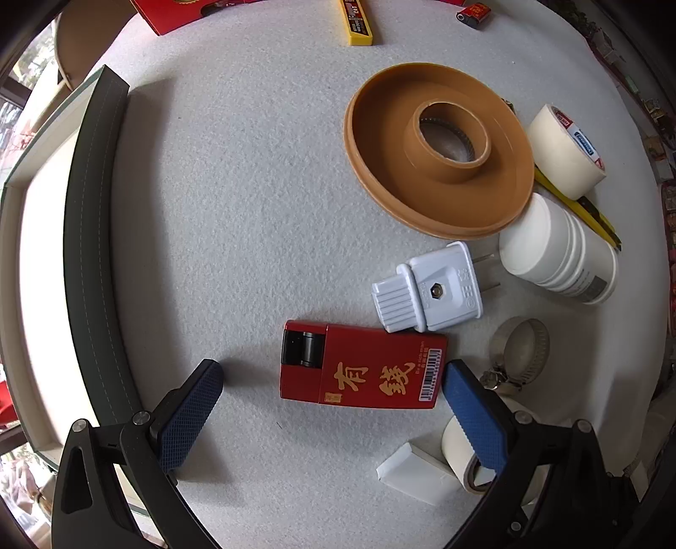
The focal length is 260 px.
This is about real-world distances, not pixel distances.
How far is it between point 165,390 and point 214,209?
96 mm

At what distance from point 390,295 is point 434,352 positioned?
3.2 cm

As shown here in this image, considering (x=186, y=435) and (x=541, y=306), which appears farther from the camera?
(x=541, y=306)

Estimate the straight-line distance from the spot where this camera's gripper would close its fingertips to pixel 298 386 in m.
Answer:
0.035

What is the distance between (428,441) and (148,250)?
173 mm

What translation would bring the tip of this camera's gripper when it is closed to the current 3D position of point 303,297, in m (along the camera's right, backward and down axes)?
(-0.012, 0.022, -0.031)

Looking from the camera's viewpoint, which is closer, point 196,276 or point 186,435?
point 186,435

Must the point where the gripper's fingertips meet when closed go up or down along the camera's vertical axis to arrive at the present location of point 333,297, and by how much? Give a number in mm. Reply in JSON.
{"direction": "up", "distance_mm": 31}

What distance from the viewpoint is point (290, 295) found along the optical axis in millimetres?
108

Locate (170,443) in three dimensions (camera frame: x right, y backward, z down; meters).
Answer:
(-0.052, -0.060, 0.050)

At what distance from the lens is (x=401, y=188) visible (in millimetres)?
91

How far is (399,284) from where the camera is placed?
0.094 metres

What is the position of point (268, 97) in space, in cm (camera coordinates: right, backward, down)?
(-3.3, -10.8, -10.1)

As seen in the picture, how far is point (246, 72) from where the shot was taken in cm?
10.7

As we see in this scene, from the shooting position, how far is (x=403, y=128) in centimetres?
9.1

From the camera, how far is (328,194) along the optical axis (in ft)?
0.354

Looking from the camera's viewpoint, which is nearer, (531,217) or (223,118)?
(531,217)

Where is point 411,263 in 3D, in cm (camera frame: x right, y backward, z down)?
(3.0, -9.4, -0.9)

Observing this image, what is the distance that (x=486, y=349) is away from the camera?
109mm

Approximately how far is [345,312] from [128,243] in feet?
0.396

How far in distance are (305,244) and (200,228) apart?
5.1 cm

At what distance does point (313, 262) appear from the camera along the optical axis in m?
0.108

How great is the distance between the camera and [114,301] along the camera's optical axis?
0.108 metres

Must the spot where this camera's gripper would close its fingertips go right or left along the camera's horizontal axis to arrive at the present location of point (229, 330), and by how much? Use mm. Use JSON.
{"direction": "left", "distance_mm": 45}

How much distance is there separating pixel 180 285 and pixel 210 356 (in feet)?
0.119
